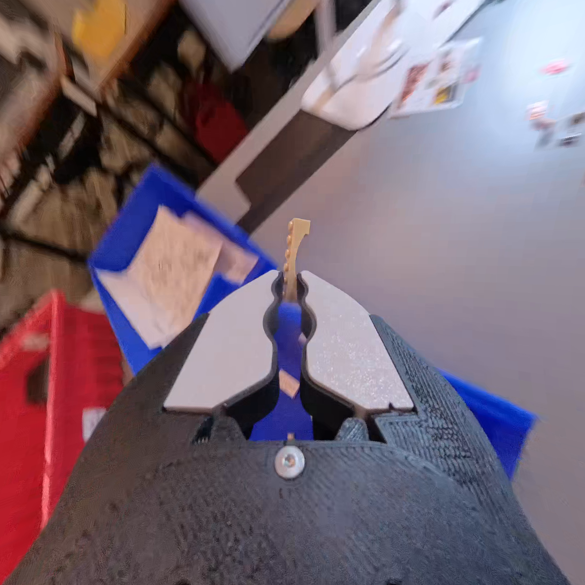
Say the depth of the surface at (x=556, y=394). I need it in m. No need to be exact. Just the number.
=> 0.20
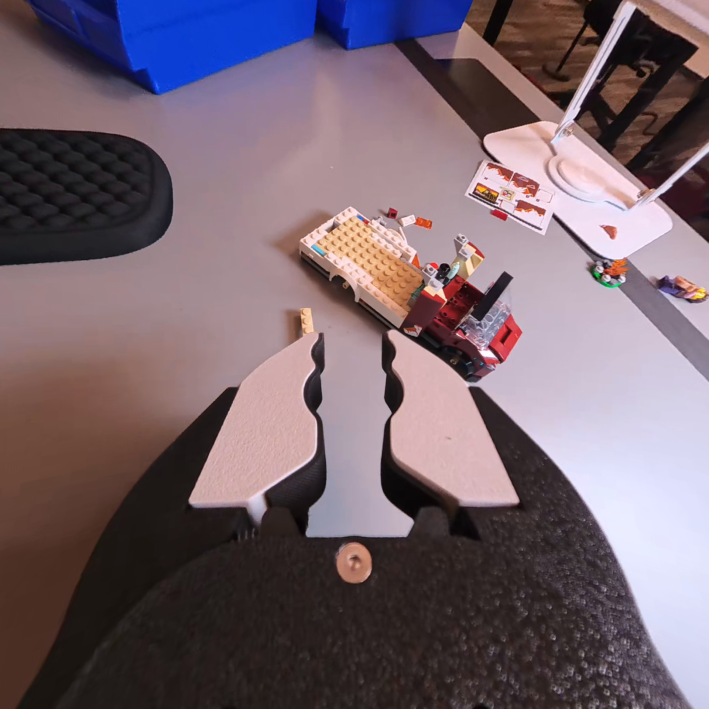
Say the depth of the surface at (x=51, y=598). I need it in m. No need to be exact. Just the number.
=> 0.14
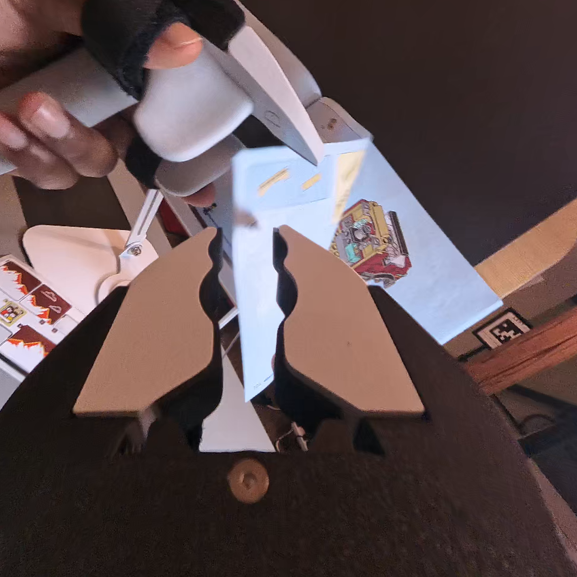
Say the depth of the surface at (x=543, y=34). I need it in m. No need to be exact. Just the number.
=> 0.23
